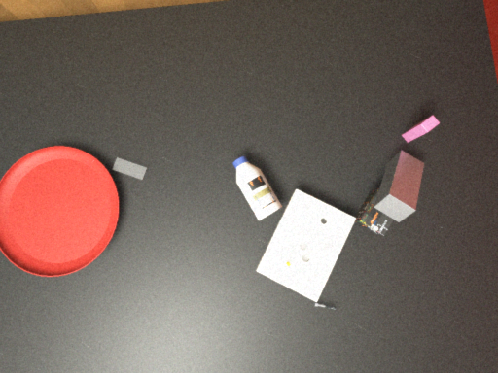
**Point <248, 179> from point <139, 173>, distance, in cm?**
24 centimeters.

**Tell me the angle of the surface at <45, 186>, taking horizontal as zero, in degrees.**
0 deg.

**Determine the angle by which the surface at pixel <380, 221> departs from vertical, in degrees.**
90 deg.

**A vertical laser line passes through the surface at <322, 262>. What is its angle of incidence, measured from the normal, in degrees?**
0 deg.

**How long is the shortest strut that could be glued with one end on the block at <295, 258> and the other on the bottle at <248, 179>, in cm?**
1 centimeter.

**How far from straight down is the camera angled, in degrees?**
6 deg.

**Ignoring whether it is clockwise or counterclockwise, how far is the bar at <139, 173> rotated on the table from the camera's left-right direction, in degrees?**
19 deg.

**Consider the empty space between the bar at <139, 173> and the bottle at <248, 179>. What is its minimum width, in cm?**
19 centimeters.

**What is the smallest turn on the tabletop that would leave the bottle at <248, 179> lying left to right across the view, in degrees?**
60 deg.

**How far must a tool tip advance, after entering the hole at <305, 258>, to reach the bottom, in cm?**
1 centimeter.

